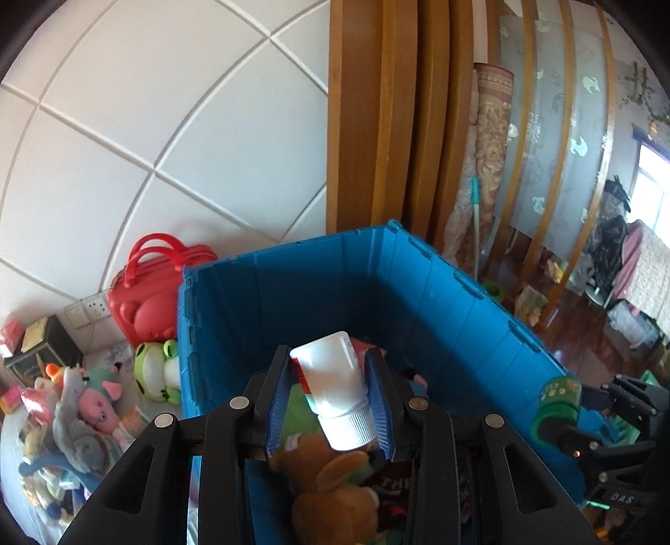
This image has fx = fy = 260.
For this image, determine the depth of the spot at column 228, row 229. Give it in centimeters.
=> 65.0 centimeters
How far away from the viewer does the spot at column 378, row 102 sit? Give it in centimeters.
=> 52.6 centimeters
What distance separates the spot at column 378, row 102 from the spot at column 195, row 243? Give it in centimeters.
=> 60.3 centimeters
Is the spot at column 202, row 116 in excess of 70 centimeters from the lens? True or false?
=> False
